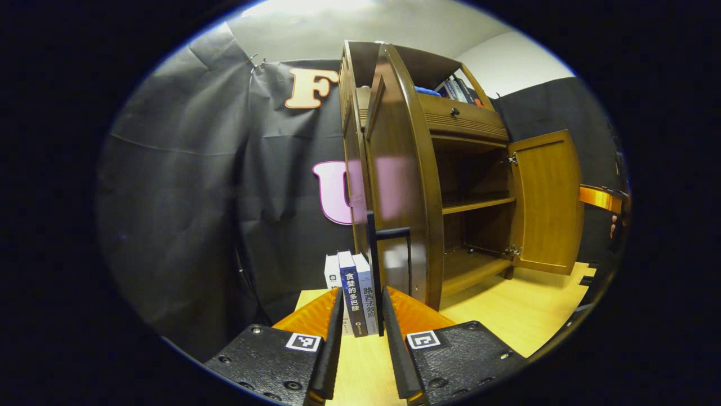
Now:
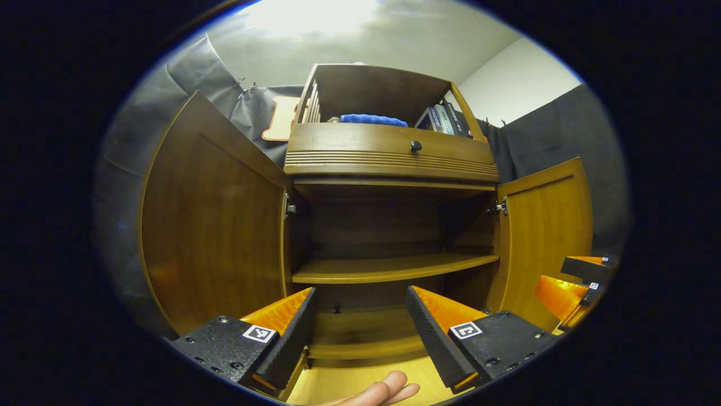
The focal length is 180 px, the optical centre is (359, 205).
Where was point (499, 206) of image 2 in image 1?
[510, 159]
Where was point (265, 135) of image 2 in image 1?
[288, 104]
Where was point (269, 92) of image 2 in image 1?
[283, 66]
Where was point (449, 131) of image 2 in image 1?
[464, 101]
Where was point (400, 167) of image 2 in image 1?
[445, 126]
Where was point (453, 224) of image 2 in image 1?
[470, 177]
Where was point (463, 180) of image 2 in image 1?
[485, 138]
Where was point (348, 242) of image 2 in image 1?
hidden
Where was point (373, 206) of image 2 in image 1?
hidden
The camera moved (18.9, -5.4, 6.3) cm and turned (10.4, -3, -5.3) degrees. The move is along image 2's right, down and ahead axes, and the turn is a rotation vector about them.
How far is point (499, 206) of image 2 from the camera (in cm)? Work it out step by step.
In image 1: (510, 159)
Lens distortion: too large to triangulate
Depth by eye ~ 37.1 cm
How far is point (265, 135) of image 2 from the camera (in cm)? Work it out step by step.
In image 1: (288, 104)
Lens distortion: too large to triangulate
Depth by eye ~ 68.2 cm
